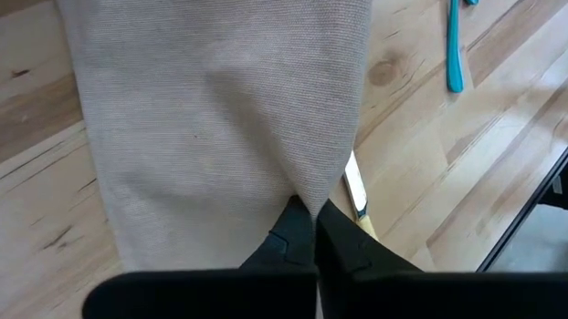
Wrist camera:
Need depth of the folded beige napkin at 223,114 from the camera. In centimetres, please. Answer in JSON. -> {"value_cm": 12.6}
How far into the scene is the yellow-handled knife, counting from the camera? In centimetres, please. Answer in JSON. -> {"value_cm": 20.9}
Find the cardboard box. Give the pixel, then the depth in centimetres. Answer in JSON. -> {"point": null, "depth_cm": null}
